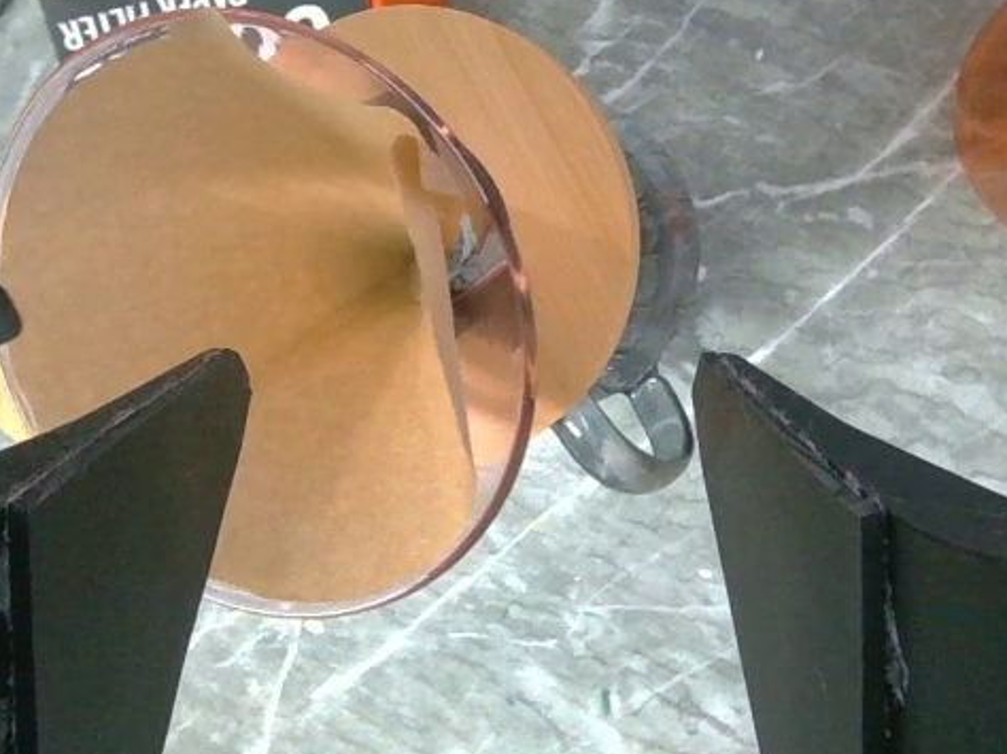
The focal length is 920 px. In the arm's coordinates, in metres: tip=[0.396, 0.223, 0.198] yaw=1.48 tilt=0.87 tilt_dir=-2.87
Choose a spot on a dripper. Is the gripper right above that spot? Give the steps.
Dripper: pixel (508, 306)
Spot straight below the gripper: (482, 364)
Error right in the image ≈ 0.005 m
Error up in the image ≈ 0.011 m
Image right, in the arm's axes = (cos(yaw), sin(yaw)) = (cos(1.48), sin(1.48)) = (0.091, 0.996)
Image up, in the arm's axes = (-sin(yaw), cos(yaw)) = (-0.996, 0.091)
Move = error right × image right + error up × image up = 0.005 × (0.091, 0.996) + 0.011 × (-0.996, 0.091) = (-0.011, 0.006) m
New position = tip + move = (0.396, 0.223) + (-0.011, 0.006) = (0.385, 0.229) m
Length of the move = √((-0.011)² + 0.006²) = 0.013 m
Lined up (within 0.02 m)? 0.013 < 0.02, so yes
